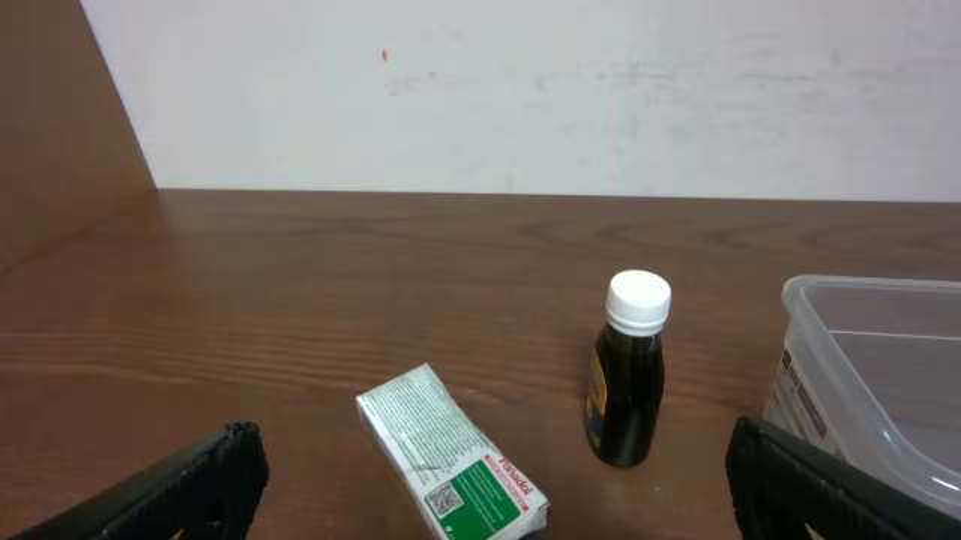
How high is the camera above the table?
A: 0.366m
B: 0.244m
B

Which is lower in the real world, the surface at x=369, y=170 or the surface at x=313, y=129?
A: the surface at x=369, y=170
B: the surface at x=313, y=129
A

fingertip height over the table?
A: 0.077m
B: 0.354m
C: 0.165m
C

